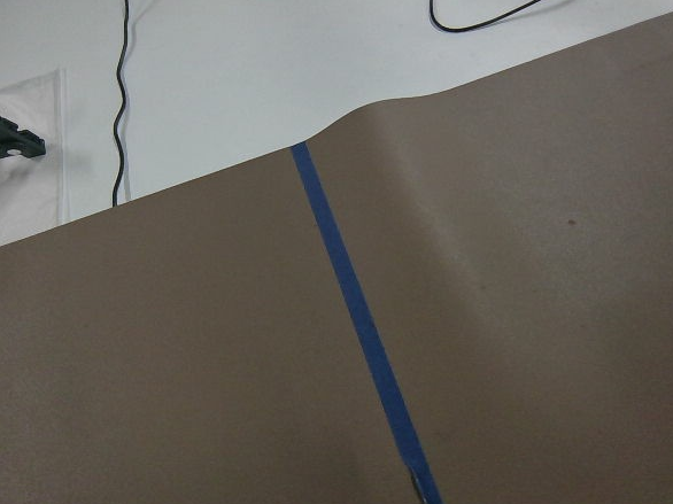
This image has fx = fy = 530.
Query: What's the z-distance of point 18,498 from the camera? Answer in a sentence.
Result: From the viewpoint of this photo, point 18,498 is 0.258 m away.
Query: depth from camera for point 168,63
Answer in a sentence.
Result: Point 168,63 appears at a camera distance of 0.559 m.
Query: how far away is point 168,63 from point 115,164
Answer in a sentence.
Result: Point 168,63 lies at a distance from point 115,164 of about 0.133 m.
